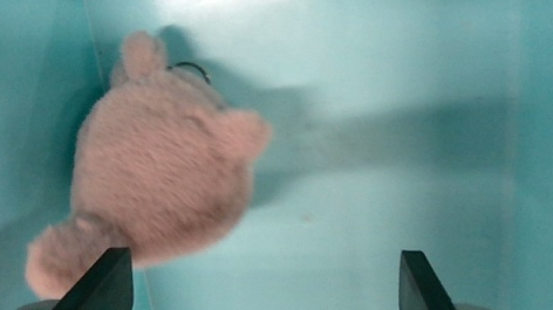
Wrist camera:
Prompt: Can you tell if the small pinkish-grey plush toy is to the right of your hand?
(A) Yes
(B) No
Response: B

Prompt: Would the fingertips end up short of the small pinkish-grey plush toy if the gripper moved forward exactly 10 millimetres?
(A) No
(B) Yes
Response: B

